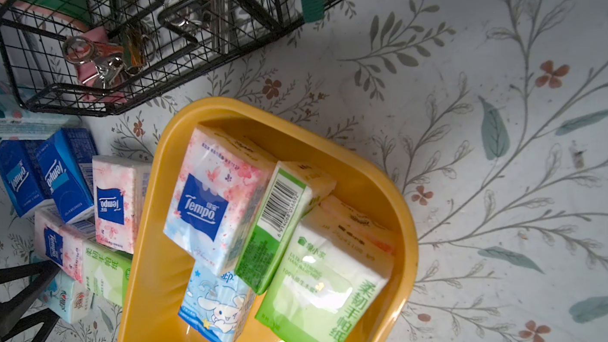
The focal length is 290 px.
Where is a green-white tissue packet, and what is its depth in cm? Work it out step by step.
Location: (332, 276)
Edge pixels: (282, 339), (355, 234)
Size in the image = √((355 − 282)² + (339 − 234)²) = 128 px
Real size ≈ 7.4 cm
Distance = focal length × real size / size in the image = 290 × 7.4 / 128 = 16.8 cm
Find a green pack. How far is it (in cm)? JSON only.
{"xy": [300, 184], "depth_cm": 16.3}
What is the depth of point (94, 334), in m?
0.357
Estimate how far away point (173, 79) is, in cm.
25.0
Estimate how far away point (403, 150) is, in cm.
19.5
